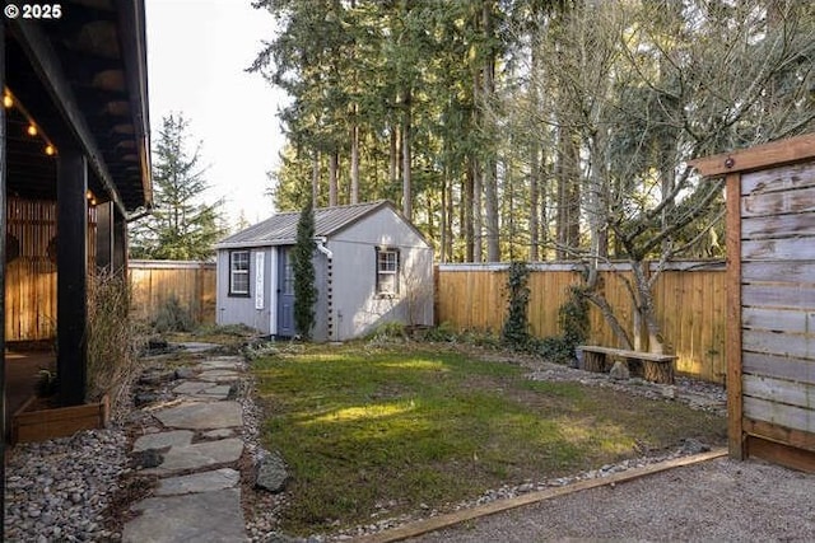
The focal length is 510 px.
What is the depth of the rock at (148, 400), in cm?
518.4
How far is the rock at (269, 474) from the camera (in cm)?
320.3
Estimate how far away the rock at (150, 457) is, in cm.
350.0
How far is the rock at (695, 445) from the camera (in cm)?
410.2
